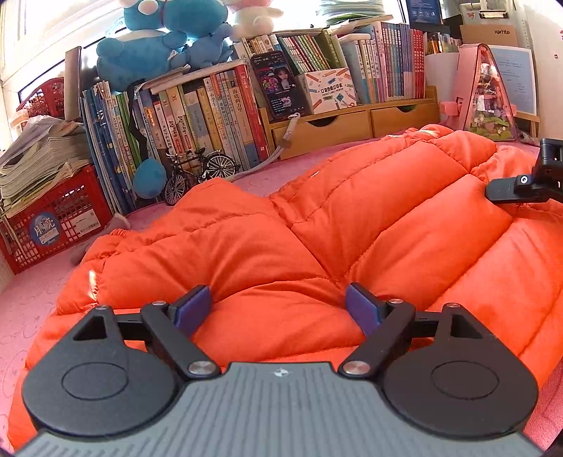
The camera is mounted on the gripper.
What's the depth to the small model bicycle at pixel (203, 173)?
Looks like 500 millimetres.
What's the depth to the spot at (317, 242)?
Looks like 177 millimetres.
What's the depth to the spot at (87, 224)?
Looks like 442 millimetres.
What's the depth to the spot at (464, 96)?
Looks like 441 millimetres.
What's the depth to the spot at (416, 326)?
Looks like 84 millimetres.
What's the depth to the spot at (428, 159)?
Looks like 172 millimetres.
